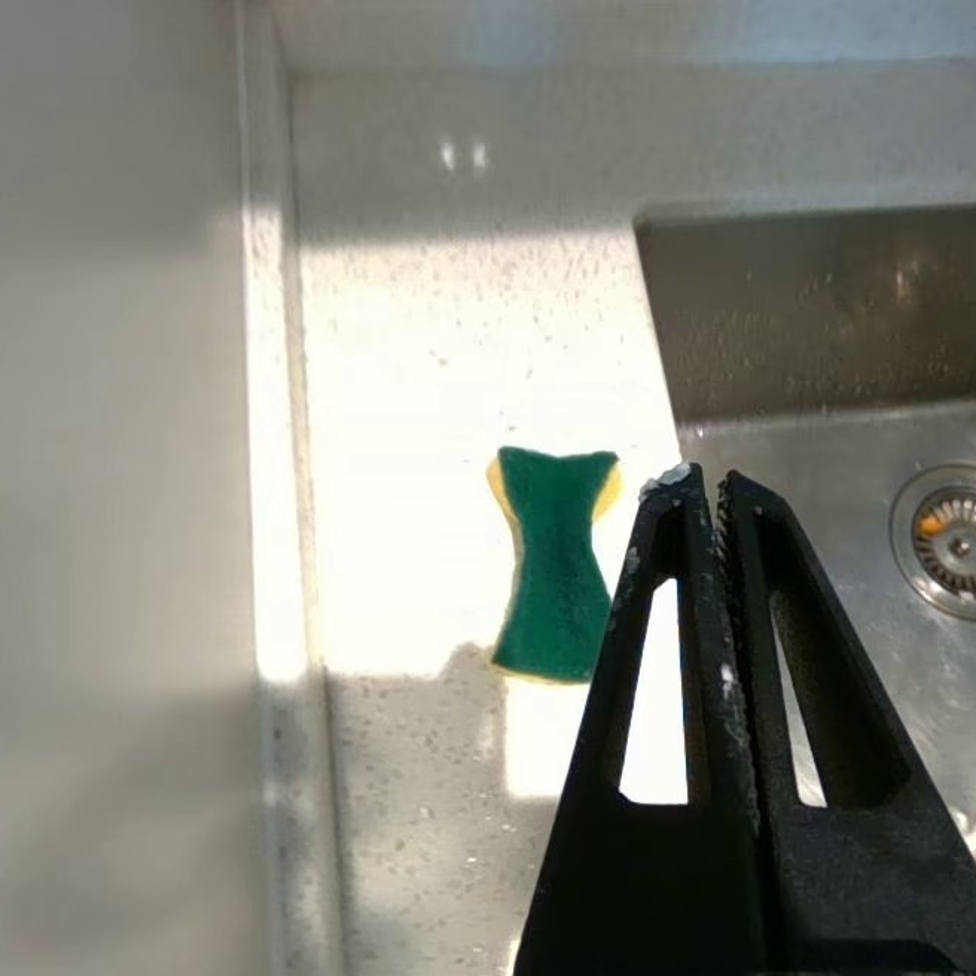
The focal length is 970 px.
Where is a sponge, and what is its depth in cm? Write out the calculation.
Position in the image: (558, 493)
Opposite edges: (541, 677), (555, 456)
Size in the image = sqrt((555 - 541)^2 + (677 - 456)^2) = 221 px
True size ≈ 8.9 cm
Depth = focal length * true size / size in the image = 970 * 8.9 / 221 = 39.1 cm
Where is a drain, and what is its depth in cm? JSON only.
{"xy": [967, 525], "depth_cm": 66.9}
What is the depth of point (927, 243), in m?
0.535
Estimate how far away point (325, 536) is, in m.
0.377
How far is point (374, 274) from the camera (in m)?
0.419
